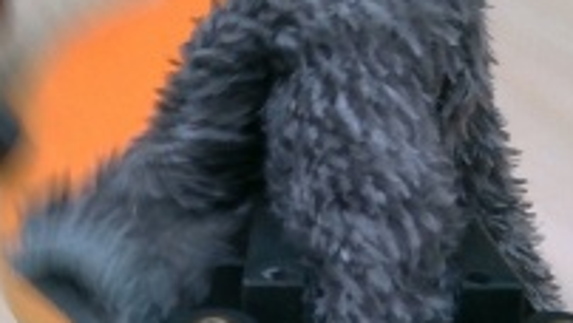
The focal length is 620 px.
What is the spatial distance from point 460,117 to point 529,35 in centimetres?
21.3

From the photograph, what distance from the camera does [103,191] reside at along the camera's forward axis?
101 mm

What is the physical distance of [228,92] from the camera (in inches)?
3.49

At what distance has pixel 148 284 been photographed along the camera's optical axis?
3.56 inches

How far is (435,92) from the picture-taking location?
8.4 cm

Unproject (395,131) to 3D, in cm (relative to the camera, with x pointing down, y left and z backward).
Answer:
(-0.4, -1.4, -7.7)

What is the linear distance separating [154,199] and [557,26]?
24.3 cm

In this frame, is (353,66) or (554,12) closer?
(353,66)

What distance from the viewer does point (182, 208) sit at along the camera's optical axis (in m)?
0.10

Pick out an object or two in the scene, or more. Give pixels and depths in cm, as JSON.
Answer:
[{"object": "grey furry strip", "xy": [375, 174], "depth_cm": 7.5}]

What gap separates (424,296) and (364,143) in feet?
0.06

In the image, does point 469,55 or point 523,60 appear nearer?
point 469,55

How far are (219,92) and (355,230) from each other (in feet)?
0.10

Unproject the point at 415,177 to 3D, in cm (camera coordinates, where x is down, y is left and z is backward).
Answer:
(0.2, -1.6, -7.5)

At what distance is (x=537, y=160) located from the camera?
22.5 cm

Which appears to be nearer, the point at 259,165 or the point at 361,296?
the point at 361,296

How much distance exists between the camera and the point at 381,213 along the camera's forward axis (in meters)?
0.07

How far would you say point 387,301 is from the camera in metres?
0.07
